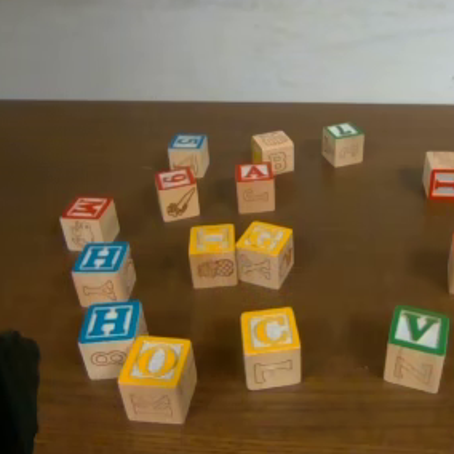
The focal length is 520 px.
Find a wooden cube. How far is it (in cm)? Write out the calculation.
Pixel: (159, 371)
Edge pixels: (154, 421), (161, 338)
Apparent span = √((161 - 154)² + (421 - 338)²) = 83 px
Actual span ≈ 4.1 cm
Distance = focal length · actual span / apparent span = 520 · 4.1 / 83 = 25.7 cm
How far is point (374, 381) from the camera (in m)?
0.29
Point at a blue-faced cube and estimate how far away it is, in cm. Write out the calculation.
Pixel: (112, 322)
Edge pixels: (112, 302), (112, 378)
Apparent span = 378 - 302 = 76 px
Actual span ≈ 4.1 cm
Distance = focal length · actual span / apparent span = 520 · 4.1 / 76 = 28.1 cm
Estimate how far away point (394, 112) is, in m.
0.61
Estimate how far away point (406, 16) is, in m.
0.57
